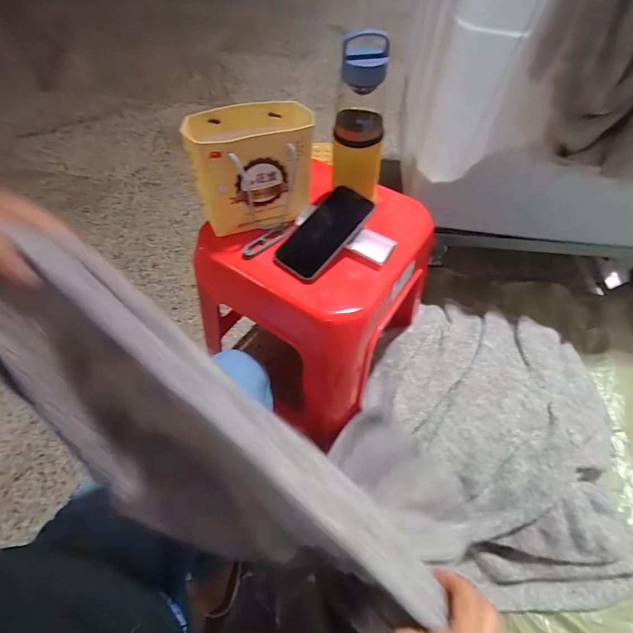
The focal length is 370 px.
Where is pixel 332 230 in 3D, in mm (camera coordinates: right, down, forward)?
(28, -145, 629)

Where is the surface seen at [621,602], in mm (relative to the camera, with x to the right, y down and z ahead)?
(576, 540, 703)

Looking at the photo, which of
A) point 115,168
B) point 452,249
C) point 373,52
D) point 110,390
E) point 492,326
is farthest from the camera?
point 115,168

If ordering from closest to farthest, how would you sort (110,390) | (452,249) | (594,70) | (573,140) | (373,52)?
(110,390) < (373,52) < (594,70) < (573,140) < (452,249)

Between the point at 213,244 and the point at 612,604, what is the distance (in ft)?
3.202

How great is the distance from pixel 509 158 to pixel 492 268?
0.386 metres

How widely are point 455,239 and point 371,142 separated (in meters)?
0.615

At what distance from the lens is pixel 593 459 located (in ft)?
2.268

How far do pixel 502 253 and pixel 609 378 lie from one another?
1.380 ft

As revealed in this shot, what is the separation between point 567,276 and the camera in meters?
1.147

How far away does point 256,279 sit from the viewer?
0.529m

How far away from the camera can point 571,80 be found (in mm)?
581

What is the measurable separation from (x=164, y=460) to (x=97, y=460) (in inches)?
2.02

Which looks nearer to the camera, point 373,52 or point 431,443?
point 373,52

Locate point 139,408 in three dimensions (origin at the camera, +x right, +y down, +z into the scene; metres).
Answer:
(-0.149, 0.078, 0.315)

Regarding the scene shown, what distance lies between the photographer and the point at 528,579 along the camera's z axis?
2.304 ft

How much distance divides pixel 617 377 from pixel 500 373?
1.577 ft

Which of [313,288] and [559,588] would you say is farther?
[559,588]

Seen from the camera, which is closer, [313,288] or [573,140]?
[313,288]

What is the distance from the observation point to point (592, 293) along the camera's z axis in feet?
3.761

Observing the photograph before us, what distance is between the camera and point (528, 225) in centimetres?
96.7

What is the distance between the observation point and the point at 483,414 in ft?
2.181

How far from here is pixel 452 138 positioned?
847 mm
